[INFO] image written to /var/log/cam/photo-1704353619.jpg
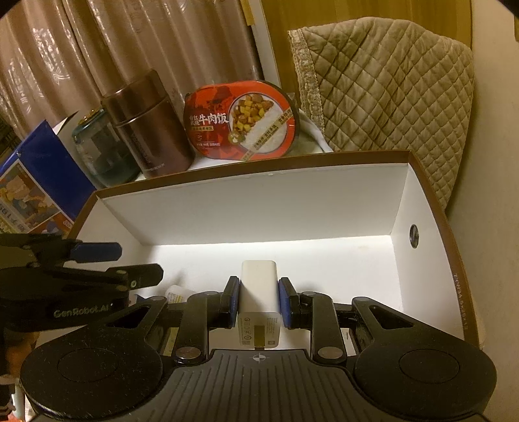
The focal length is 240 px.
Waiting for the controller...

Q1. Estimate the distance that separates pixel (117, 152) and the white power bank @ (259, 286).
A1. 43.9 cm

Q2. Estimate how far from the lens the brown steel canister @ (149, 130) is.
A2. 34.8 cm

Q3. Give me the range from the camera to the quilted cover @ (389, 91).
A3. 35.0 cm

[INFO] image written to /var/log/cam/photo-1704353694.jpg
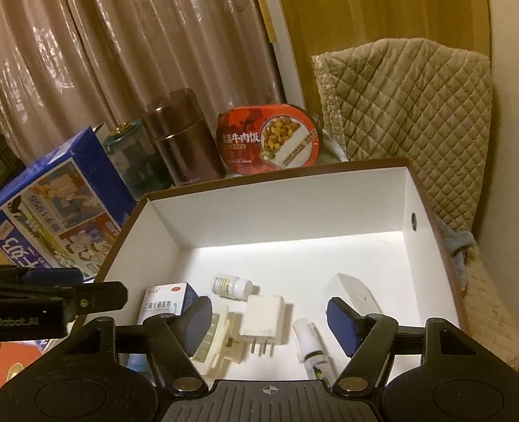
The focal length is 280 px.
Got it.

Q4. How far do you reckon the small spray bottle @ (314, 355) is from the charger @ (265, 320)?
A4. 6.6 cm

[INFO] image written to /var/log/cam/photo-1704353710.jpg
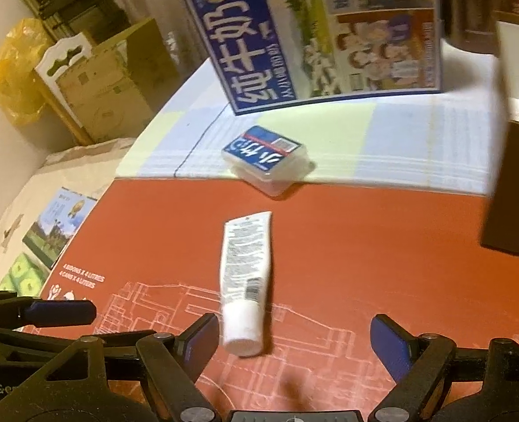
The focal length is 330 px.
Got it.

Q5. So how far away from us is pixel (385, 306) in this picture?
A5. 21.9 cm

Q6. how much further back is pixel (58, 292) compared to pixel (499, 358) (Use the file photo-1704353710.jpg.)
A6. 28.3 cm

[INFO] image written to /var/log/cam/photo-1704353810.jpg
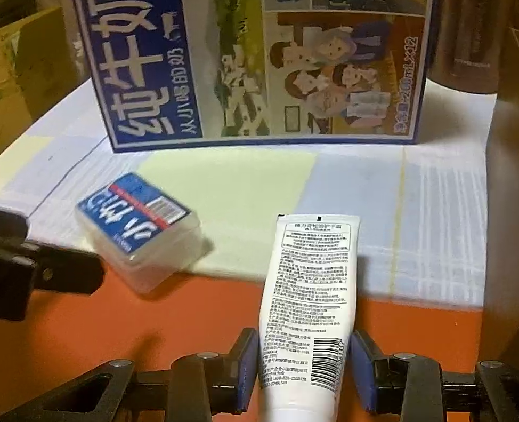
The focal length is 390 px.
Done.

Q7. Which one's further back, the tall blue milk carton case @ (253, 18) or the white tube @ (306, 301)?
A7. the tall blue milk carton case

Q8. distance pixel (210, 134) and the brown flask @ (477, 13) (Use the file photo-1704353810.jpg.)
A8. 32.4 cm

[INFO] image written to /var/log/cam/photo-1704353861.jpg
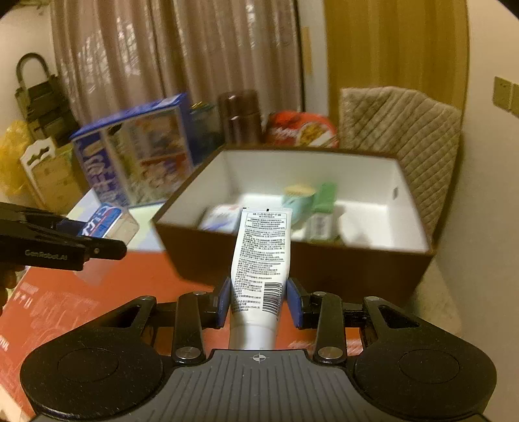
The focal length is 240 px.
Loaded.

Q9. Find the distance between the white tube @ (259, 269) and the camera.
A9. 14.9 cm

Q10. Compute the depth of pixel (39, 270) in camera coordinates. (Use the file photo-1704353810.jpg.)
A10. 13.3 cm

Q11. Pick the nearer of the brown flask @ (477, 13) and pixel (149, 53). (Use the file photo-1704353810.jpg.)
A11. pixel (149, 53)

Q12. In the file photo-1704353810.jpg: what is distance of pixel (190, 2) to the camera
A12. 26.4 cm

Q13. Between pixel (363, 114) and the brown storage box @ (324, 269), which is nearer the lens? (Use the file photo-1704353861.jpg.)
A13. the brown storage box @ (324, 269)

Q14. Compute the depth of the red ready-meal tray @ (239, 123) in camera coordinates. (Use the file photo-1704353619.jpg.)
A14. 35.4 cm

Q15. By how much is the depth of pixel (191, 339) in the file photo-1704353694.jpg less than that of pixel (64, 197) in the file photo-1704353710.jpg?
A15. 72.1 cm

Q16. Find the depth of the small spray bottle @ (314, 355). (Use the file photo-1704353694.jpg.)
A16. 24.4 cm

